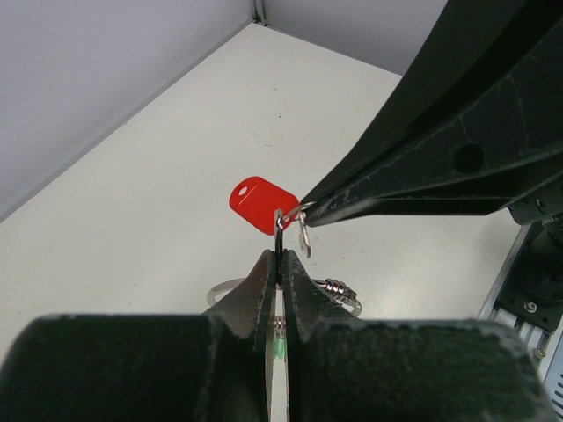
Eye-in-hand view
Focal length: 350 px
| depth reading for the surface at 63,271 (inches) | 20.9 |
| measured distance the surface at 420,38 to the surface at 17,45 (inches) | 27.2 |
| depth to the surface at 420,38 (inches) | 26.2 |
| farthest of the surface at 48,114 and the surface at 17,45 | surface at 48,114 |
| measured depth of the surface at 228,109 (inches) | 26.9 |
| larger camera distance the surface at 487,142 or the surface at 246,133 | surface at 246,133 |
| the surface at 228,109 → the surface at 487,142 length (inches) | 25.5 |
